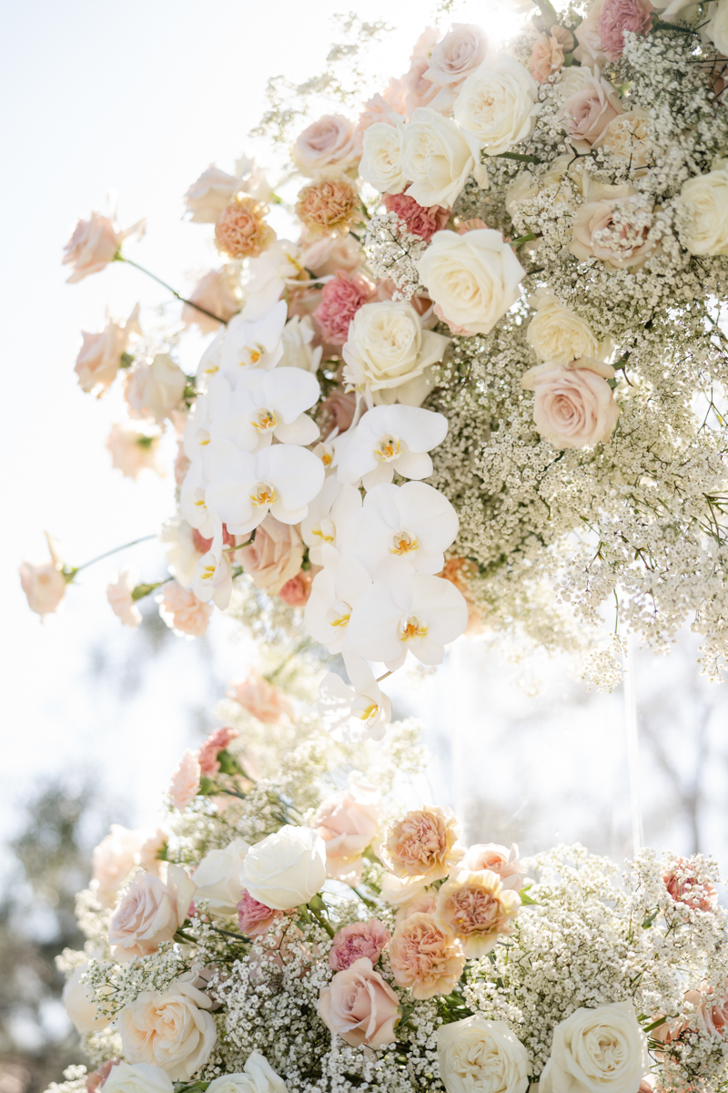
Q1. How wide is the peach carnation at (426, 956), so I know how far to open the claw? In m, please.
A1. roughly 0.057 m

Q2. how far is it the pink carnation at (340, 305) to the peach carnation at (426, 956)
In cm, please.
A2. Straight line: 47.8 cm.

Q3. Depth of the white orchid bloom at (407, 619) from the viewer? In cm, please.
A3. About 68.5 cm.

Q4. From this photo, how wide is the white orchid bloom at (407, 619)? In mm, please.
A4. 84 mm wide.

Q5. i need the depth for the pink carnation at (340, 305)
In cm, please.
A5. The camera is 80.0 cm from the pink carnation at (340, 305).

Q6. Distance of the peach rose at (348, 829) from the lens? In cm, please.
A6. It's about 79.1 cm away.

